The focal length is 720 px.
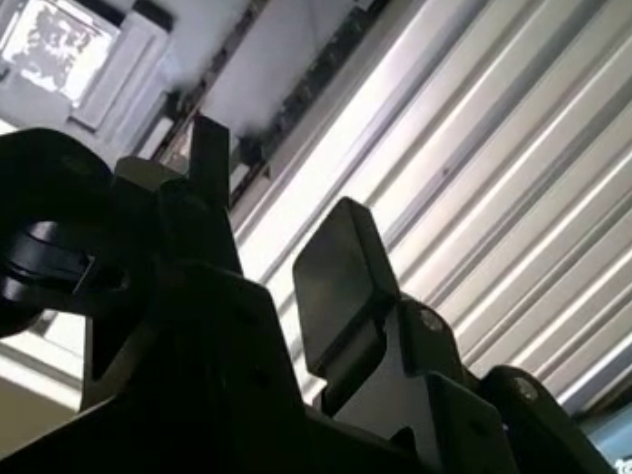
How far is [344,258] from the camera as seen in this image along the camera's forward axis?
0.140 metres

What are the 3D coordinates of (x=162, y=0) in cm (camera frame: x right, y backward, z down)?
(-5.9, -27.0, -9.1)

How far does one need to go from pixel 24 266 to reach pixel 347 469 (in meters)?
0.049

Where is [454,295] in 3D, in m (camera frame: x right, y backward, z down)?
(0.068, -0.363, 0.028)

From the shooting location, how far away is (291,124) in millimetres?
298

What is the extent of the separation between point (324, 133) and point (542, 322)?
15.4cm

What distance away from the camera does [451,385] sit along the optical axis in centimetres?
9.9

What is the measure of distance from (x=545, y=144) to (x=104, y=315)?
263 mm

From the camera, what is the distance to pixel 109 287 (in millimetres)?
101

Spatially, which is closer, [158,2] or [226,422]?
[226,422]

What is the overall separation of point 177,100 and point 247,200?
2.01 inches

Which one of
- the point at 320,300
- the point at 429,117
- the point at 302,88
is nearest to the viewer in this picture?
the point at 320,300

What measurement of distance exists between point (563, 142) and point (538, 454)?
0.244 m

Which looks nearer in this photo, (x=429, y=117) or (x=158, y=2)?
(x=158, y=2)

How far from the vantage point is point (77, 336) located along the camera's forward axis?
35.7cm

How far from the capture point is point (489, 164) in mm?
328

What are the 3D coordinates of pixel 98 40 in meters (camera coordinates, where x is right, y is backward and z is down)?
(-0.083, -0.265, -0.075)

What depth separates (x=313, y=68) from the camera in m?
0.288

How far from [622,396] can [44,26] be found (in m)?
0.347

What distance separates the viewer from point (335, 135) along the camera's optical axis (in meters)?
0.314

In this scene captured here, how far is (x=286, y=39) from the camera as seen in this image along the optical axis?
282mm

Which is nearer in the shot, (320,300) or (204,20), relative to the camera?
(320,300)

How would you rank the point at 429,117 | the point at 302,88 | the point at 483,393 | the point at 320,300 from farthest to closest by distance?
the point at 429,117 > the point at 302,88 > the point at 320,300 > the point at 483,393
